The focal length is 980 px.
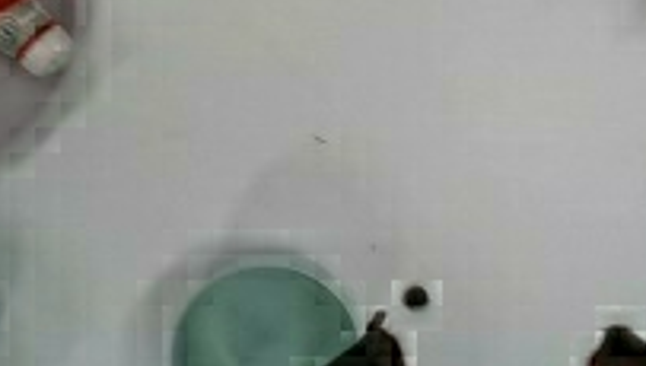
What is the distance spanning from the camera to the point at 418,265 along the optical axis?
0.466m

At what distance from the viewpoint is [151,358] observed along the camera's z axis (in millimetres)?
462

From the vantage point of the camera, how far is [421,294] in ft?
1.523

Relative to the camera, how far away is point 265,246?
0.463 metres

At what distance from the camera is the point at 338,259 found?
0.464m
